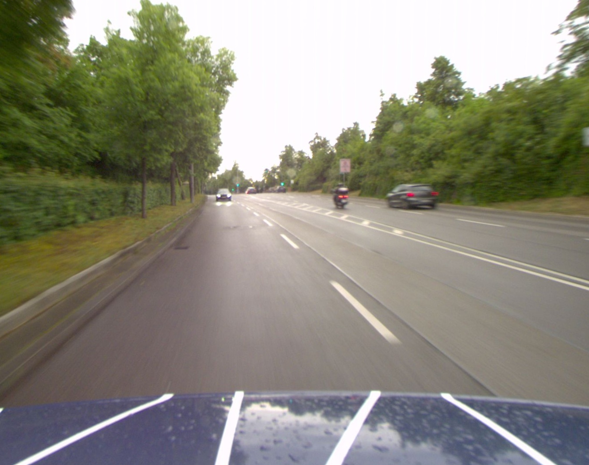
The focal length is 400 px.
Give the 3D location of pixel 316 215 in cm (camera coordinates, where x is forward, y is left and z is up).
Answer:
(2123, -95, 95)

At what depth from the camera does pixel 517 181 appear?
21.1 m

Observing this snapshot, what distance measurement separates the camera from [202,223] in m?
18.3

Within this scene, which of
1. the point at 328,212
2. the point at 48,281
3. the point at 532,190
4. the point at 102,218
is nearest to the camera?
the point at 48,281

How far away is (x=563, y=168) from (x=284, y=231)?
1338cm

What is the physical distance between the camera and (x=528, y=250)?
33.9 feet

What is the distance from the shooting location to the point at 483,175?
22122 millimetres

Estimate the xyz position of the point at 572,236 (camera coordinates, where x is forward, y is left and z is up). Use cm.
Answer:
(1236, -748, -3)

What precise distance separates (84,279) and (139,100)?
10208mm

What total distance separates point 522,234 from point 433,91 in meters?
50.9

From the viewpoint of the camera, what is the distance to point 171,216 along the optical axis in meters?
17.3

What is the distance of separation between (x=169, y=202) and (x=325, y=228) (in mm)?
13502

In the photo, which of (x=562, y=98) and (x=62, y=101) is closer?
(x=62, y=101)

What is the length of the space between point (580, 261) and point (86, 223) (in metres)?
11.3

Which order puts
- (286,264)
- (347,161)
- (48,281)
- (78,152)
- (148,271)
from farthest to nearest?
(347,161), (78,152), (286,264), (148,271), (48,281)

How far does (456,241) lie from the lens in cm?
1189

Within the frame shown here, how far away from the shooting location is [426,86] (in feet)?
211

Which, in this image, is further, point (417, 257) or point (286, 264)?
point (417, 257)

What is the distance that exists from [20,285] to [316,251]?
22.6 ft

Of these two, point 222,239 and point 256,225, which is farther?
point 256,225

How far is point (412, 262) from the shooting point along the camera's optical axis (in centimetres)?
896

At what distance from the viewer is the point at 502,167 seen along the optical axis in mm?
21728

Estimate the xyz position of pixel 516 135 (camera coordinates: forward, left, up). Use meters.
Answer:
(21.27, -10.73, 4.88)
